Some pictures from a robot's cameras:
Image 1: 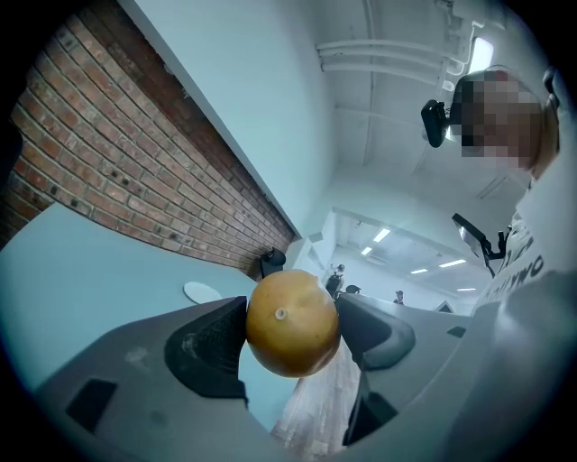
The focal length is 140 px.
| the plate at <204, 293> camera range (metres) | 0.43 |
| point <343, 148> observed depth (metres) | 2.08 |
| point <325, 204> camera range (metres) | 2.12 |
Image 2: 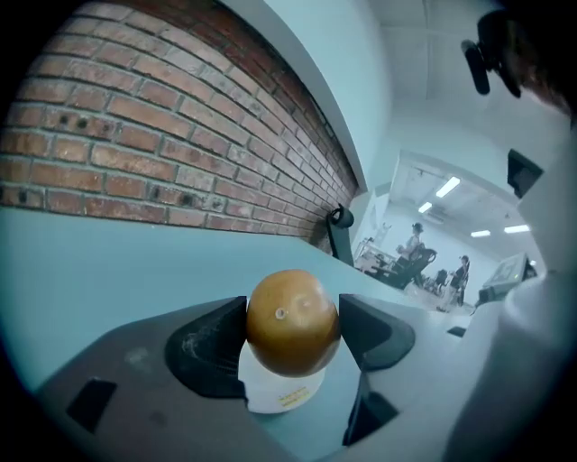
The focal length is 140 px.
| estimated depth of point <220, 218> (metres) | 0.45 |
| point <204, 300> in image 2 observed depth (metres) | 0.17 |
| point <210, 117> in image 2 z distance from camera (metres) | 0.28 |
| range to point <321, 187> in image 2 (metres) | 0.87 |
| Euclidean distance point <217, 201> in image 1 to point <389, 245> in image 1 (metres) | 5.10 |
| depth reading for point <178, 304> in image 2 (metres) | 0.14 |
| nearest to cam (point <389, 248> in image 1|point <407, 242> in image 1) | point <407, 242> in image 1 |
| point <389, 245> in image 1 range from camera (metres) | 4.08 |
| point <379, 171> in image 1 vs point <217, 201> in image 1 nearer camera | point <217, 201> in image 1 |
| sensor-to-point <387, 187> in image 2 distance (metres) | 1.38 |
